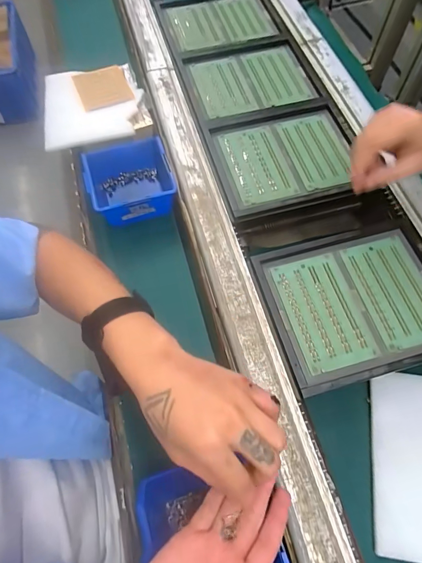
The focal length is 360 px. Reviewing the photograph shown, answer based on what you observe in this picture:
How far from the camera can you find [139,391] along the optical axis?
0.981 feet

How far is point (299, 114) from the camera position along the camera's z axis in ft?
1.896

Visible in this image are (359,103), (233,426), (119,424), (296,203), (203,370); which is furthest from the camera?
(359,103)

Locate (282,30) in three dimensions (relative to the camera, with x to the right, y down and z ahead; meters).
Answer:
(0.135, -0.475, 0.678)

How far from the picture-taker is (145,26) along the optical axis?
0.655 metres

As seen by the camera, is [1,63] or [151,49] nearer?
[151,49]

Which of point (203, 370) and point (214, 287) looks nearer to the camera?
point (203, 370)

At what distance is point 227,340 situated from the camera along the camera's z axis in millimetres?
417

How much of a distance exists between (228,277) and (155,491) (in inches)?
10.00

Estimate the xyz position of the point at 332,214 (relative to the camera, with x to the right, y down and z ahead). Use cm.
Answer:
(20.5, -11.2, 60.0)

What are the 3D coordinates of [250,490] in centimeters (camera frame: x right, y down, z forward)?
(3.0, 16.0, 27.4)

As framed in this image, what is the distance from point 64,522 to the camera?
1.194 feet

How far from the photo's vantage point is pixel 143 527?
1.136 feet

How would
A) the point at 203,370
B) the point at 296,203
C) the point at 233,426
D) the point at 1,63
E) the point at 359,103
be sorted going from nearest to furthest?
the point at 233,426 → the point at 203,370 → the point at 296,203 → the point at 359,103 → the point at 1,63

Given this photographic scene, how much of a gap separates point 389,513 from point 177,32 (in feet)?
2.745

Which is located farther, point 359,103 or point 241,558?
point 359,103

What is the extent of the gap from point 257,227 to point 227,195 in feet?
0.284

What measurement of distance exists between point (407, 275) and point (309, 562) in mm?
332

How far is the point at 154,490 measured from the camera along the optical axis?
0.394 meters

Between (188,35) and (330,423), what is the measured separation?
2.374 ft

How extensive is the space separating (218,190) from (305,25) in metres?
0.416

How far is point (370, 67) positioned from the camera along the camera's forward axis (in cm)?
79.1

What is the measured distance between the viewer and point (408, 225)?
47.0 cm
